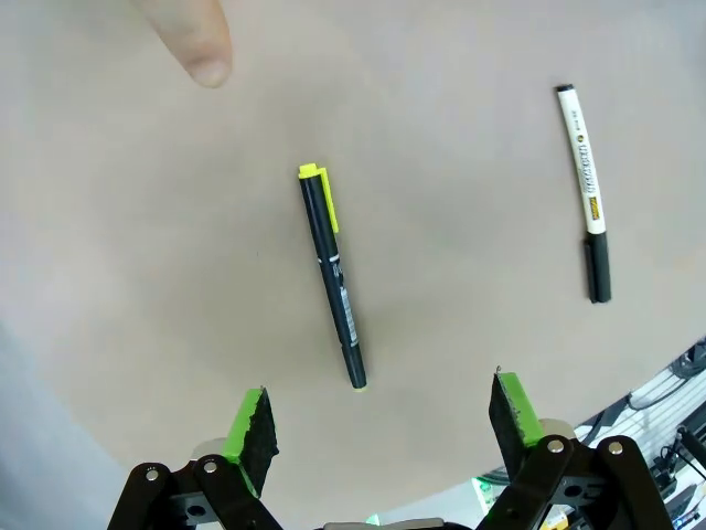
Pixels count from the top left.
1. Need to know the nearer one: pixel (458, 89) or pixel (70, 379).
Pixel (458, 89), I think.
2. Of pixel (152, 469) and pixel (638, 339), which lies nearer to the camera?
Pixel (152, 469), by the look of it.
3. how far away is pixel (220, 59) from the camera in this shot
Maybe 169 mm.
